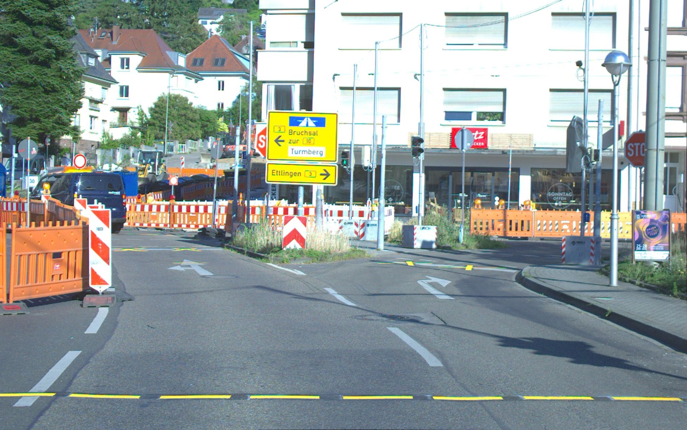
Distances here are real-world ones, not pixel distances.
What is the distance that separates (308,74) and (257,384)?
41.4 meters

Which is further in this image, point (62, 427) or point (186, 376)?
point (186, 376)

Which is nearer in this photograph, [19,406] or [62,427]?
[62,427]

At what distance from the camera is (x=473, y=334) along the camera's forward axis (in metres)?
13.4

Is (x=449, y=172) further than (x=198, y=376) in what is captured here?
Yes

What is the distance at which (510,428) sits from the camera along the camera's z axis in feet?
26.5

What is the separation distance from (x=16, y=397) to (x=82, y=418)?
90 cm

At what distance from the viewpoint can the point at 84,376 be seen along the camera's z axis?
32.9 ft

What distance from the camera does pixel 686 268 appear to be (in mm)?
19974

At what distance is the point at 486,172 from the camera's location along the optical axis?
53361 mm

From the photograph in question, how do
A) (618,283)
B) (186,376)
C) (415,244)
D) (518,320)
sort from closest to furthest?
(186,376), (518,320), (618,283), (415,244)

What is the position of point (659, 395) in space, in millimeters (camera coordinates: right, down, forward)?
(2467, 1420, 9493)

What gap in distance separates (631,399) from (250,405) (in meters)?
2.89

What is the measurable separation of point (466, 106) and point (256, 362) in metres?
38.9

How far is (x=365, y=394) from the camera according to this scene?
9374 millimetres

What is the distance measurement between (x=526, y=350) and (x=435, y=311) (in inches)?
159

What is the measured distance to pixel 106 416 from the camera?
327 inches

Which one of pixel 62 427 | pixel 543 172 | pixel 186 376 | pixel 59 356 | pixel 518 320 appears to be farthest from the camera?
pixel 543 172

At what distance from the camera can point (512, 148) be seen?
1852 inches

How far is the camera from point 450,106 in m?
48.9

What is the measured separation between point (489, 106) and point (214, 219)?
1200 cm

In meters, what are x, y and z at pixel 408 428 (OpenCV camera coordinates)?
(0.43, 1.41, 7.99)

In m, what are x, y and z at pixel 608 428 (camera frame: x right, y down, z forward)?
(1.78, 1.44, 8.14)
